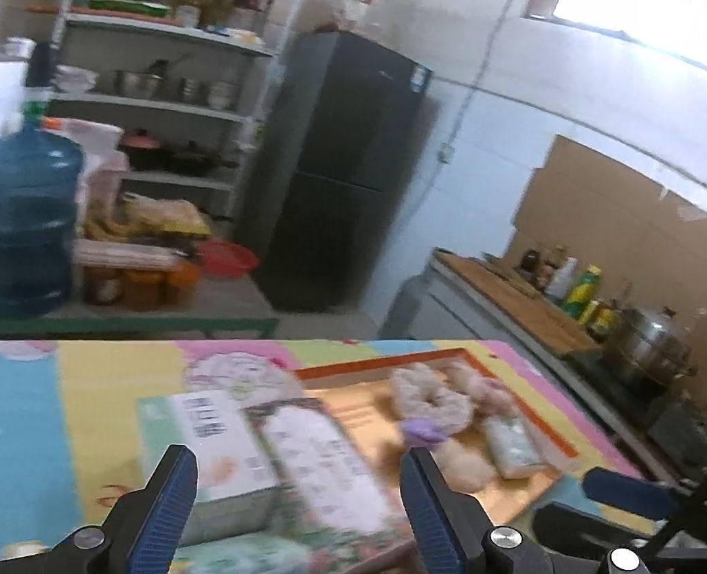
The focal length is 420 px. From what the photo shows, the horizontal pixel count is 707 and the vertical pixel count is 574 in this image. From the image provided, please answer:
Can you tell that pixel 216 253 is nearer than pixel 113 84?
Yes

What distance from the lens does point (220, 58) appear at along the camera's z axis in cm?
194.1

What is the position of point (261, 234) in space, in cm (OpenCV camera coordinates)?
(-47.5, -28.0, 217.5)

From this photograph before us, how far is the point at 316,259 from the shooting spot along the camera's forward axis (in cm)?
228.5

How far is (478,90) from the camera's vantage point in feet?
6.625

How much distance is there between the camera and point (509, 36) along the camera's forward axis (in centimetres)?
184.1

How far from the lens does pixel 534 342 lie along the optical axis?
3.745ft

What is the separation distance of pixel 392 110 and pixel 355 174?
395 millimetres

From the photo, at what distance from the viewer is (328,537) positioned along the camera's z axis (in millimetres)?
218

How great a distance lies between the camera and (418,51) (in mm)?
2343

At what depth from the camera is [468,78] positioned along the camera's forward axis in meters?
2.065

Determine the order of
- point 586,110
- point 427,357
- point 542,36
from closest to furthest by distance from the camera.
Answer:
1. point 427,357
2. point 586,110
3. point 542,36

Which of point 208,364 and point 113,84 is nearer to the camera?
point 208,364

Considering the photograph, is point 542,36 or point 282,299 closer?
point 542,36

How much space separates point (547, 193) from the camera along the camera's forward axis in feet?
5.608

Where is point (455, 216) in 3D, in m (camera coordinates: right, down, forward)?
(0.529, -0.371, 2.145)

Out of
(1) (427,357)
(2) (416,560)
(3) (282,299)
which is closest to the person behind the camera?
(2) (416,560)

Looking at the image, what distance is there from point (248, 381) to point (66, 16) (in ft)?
5.810

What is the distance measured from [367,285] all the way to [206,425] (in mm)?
2409

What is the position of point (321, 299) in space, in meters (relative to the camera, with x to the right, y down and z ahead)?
(-0.186, 0.069, 2.453)

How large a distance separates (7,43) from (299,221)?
1.572 metres

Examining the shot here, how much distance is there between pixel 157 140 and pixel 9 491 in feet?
6.925

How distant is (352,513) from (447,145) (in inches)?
87.13
